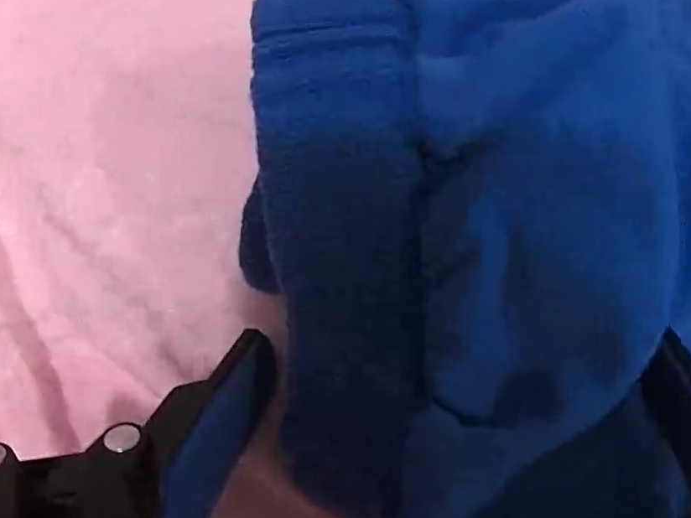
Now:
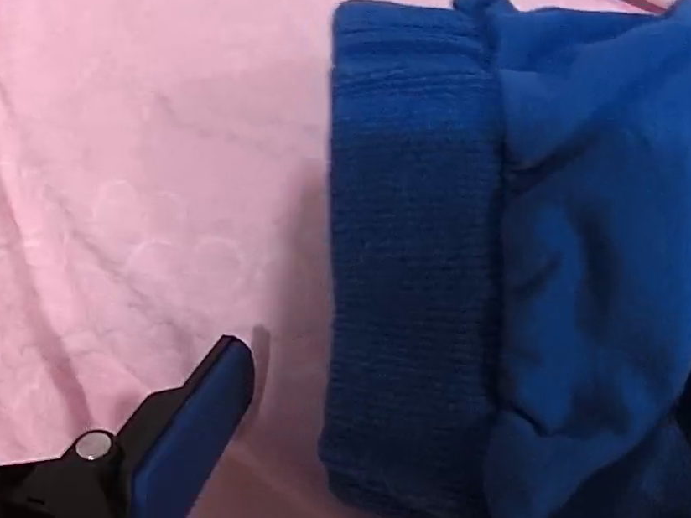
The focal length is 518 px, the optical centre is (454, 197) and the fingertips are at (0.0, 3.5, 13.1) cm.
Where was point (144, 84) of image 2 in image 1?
[120, 68]
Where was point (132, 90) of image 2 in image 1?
[107, 74]
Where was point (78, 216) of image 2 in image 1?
[52, 200]
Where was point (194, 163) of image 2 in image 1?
[169, 145]
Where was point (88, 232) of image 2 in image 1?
[62, 216]
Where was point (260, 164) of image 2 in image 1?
[234, 143]
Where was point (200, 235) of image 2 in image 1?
[176, 216]
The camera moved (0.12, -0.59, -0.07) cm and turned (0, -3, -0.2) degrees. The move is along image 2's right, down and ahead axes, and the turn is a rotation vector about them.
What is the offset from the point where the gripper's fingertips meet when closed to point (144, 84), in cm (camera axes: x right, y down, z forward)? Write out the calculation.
Same point in image 1: (120, 68)
Lens distortion: too large to triangulate
Depth by eye ≈ 16.5 cm
Right of the camera ≈ -11.5 cm
Down from the camera ≈ -4.2 cm
Offset = (right, down, depth) - fingertips = (-11.5, -4.2, 16.5) - (0.0, 3.5, 13.1) = (-11.5, -7.7, 3.4) cm
Between the fingers? no
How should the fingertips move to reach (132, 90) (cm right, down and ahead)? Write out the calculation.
Same point in image 1: (107, 74)
Lens distortion: too large to triangulate
Depth by eye ≈ 16.4 cm
Right of the camera ≈ -12.1 cm
Down from the camera ≈ -4.0 cm
Offset = (right, down, depth) - fingertips = (-12.1, -4.0, 16.4) - (0.0, 3.5, 13.1) = (-12.1, -7.5, 3.3) cm
Between the fingers? no
